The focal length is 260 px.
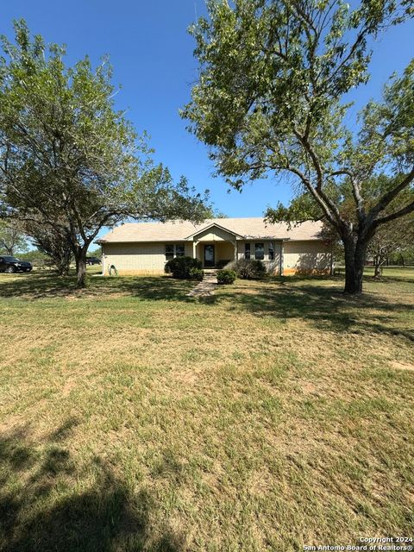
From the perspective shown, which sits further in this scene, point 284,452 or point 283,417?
point 283,417

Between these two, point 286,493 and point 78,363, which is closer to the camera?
point 286,493

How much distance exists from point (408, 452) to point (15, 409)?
4.38 metres

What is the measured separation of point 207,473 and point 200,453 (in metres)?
0.24

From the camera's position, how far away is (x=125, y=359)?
464cm

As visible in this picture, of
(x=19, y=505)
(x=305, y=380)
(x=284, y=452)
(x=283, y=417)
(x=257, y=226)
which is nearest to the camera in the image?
(x=19, y=505)

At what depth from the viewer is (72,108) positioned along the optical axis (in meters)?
8.03

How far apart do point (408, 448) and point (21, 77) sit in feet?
37.3

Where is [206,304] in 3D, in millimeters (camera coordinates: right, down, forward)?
(-16, 1008, 9281)

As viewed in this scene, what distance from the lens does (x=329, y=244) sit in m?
20.5

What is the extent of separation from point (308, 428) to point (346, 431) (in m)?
0.39

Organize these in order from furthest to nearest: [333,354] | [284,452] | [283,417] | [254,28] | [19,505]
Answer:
[254,28] → [333,354] → [283,417] → [284,452] → [19,505]

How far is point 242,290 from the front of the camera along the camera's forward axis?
41.1 ft

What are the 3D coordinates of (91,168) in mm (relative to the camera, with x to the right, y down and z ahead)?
(-4108, -3831, 9211)

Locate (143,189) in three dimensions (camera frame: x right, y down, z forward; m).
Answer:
(-2.56, -3.50, 10.42)

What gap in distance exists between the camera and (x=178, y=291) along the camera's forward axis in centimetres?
1245

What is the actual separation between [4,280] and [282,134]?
60.8 feet

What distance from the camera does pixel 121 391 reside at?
3.59 meters

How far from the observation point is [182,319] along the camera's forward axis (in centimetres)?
725

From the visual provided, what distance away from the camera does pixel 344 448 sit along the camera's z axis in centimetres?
256

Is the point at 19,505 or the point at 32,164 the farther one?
the point at 32,164

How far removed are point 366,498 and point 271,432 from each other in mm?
929

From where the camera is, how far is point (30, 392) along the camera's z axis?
141 inches
